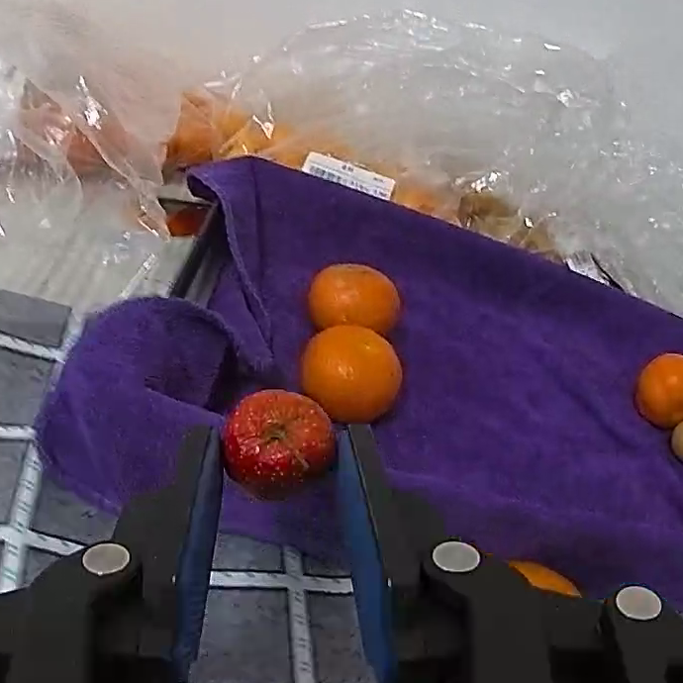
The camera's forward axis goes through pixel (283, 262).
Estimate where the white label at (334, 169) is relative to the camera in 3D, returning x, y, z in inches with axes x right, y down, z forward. (1.4, -2.9, 14.6)
